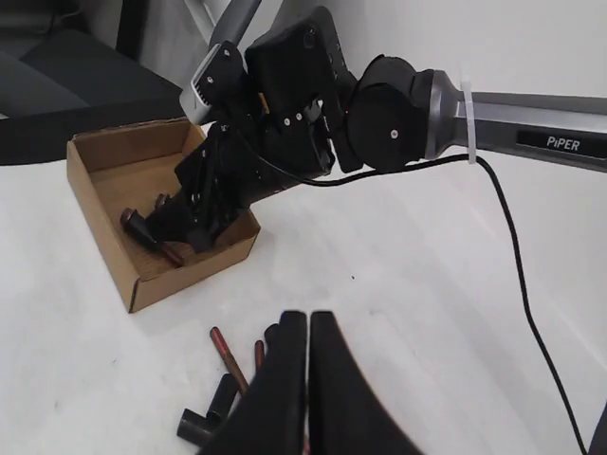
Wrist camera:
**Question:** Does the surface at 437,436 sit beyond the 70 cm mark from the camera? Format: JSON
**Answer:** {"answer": false}

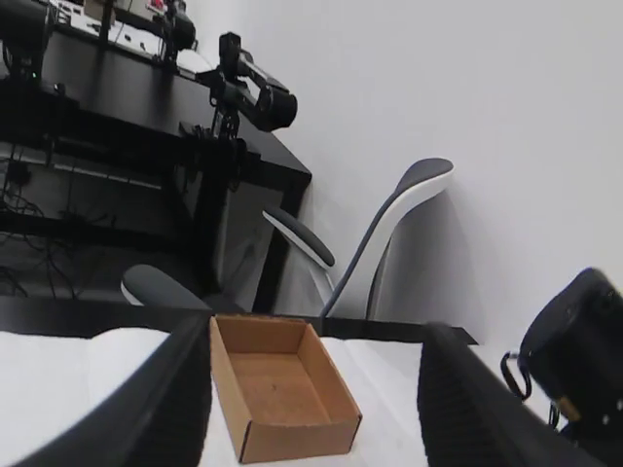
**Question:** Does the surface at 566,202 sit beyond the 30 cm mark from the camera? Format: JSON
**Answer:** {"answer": true}

